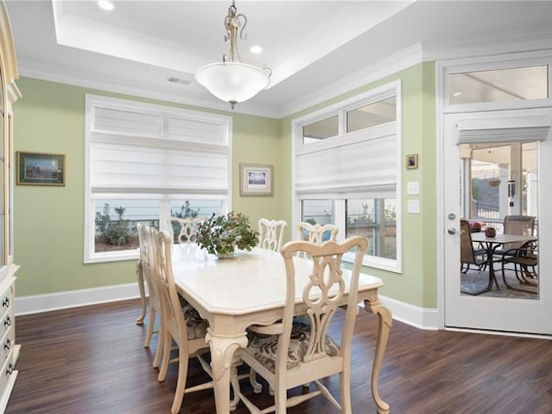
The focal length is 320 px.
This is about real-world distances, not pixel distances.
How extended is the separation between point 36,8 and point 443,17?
3.24 m

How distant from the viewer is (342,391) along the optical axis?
5.49 feet

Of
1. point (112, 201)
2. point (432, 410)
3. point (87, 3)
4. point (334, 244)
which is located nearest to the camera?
point (334, 244)

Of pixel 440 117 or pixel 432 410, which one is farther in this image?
pixel 440 117

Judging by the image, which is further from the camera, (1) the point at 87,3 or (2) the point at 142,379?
(1) the point at 87,3

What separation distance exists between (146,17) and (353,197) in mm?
2954

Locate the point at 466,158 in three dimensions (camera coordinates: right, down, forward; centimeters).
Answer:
(182, -46, 311)

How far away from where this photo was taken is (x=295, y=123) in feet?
15.9

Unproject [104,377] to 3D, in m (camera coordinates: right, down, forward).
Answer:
(-1.19, 1.18, 2.18)

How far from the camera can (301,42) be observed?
3522 millimetres

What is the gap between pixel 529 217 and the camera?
2.97 meters

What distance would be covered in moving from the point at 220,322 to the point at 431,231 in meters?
2.45

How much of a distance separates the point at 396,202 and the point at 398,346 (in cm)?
146

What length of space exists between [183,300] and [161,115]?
277 centimetres

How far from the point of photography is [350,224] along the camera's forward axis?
4.23 metres

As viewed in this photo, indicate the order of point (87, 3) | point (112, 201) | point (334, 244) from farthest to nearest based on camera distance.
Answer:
point (112, 201) → point (87, 3) → point (334, 244)

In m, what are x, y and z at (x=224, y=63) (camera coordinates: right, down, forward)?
(-0.34, -0.96, 2.13)

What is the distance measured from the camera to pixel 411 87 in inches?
127

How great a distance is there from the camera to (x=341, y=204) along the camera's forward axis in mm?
4263

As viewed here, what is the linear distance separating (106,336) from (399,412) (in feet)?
8.04

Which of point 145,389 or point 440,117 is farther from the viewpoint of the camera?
point 440,117

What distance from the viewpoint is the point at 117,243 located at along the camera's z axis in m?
4.03

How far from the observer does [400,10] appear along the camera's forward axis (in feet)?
8.40
